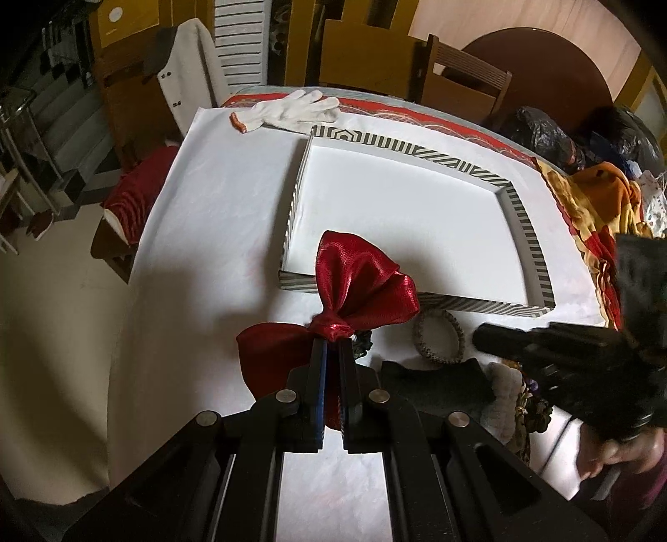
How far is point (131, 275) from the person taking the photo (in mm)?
220

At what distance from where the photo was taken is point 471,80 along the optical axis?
2.351ft

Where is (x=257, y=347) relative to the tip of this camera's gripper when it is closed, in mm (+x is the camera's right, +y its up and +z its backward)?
(-42, -2, -2)

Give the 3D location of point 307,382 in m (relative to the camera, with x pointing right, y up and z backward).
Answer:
(-0.010, -0.037, -0.087)

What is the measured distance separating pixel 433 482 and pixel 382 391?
0.040 meters

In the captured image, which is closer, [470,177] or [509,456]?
[509,456]

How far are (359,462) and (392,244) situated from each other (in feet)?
0.717

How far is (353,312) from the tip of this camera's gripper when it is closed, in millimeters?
21

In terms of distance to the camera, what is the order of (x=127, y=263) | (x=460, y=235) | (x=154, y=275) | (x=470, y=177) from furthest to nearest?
(x=127, y=263)
(x=470, y=177)
(x=460, y=235)
(x=154, y=275)

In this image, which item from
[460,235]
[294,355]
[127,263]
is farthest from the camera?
[127,263]

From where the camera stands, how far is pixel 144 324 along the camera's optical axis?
0.194m

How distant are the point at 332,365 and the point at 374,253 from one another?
6.2 centimetres

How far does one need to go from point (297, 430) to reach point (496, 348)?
5.77 inches

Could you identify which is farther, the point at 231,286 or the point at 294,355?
the point at 231,286

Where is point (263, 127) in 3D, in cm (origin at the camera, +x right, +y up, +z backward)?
(-11.1, 24.0, -34.0)

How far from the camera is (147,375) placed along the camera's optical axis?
0.575ft

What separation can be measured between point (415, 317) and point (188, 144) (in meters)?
0.401

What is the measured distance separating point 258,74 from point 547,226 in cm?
106.2

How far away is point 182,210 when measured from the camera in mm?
255

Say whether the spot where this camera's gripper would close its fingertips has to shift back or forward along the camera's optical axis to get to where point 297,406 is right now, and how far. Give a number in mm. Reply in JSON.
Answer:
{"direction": "back", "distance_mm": 56}

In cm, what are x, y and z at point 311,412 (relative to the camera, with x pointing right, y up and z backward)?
(-0.7, -4.2, -7.3)

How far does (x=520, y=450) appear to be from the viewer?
0.539 feet

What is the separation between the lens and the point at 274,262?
0.243m

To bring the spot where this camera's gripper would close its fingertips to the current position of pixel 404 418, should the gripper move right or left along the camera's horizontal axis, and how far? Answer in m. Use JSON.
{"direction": "right", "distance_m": 0.022}

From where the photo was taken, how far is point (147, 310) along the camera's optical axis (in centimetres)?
20.0

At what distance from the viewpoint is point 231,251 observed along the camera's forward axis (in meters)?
0.241

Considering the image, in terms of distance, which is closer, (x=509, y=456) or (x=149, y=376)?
(x=509, y=456)
